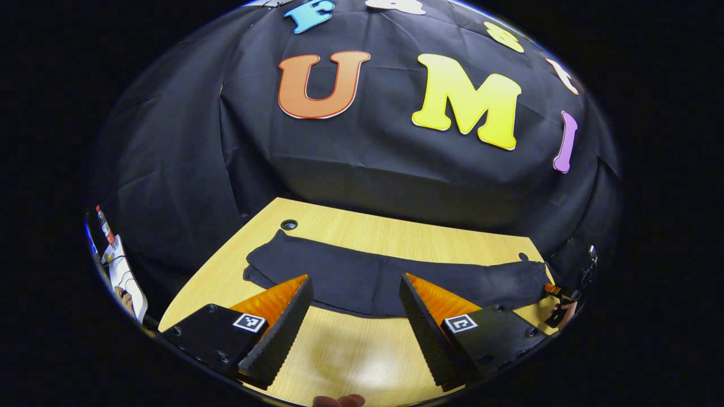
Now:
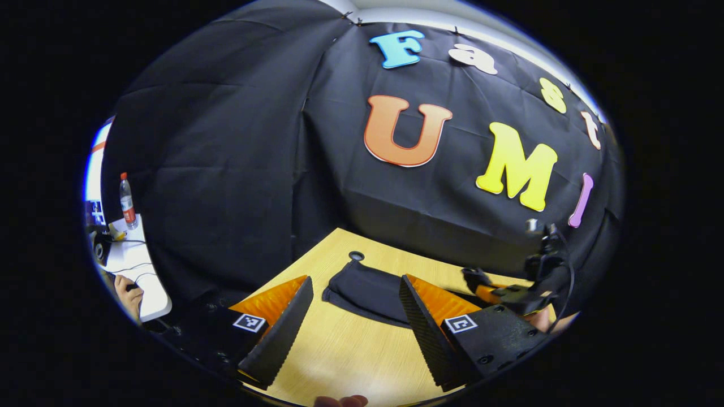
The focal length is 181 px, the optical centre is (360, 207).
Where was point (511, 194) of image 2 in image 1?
[464, 130]
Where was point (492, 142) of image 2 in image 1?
[425, 73]
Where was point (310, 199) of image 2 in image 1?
[247, 175]
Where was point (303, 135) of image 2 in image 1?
[227, 116]
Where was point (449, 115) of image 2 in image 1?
[366, 56]
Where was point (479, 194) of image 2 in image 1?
[419, 132]
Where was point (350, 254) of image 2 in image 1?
[284, 223]
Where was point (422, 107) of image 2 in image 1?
[334, 56]
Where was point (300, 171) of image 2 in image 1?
[231, 150]
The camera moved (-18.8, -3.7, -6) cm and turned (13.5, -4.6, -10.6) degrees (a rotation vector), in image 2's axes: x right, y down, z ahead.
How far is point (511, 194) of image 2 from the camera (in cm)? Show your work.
Same point in image 1: (464, 130)
Lens distortion: too large to triangulate
Depth by eye ≈ 51.1 cm
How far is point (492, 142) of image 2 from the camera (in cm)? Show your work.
Same point in image 1: (425, 73)
Lens distortion: too large to triangulate
Depth by eye ≈ 49.7 cm
